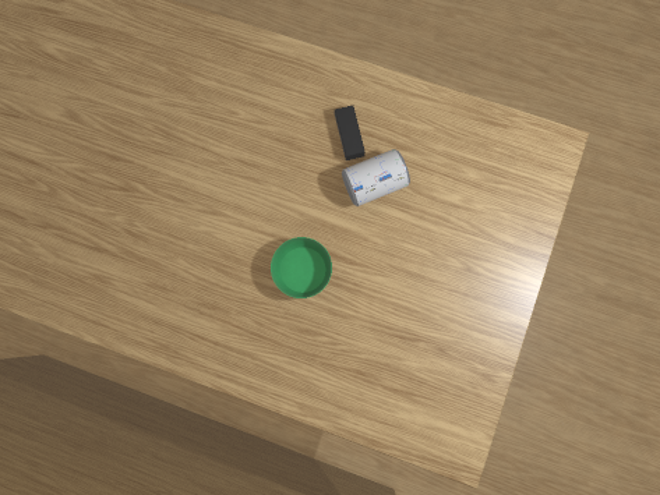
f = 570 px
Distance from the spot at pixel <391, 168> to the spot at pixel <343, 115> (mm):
151 millimeters
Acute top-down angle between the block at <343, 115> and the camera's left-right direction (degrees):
77 degrees
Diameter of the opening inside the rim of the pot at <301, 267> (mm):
111 millimeters
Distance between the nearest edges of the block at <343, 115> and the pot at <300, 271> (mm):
172 millimeters
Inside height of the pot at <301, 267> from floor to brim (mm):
43 millimeters
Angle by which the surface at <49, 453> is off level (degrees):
90 degrees
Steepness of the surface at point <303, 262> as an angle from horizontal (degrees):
0 degrees
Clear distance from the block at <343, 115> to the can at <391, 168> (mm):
18 millimeters
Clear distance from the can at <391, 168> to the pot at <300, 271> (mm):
98 millimeters
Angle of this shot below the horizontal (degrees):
82 degrees
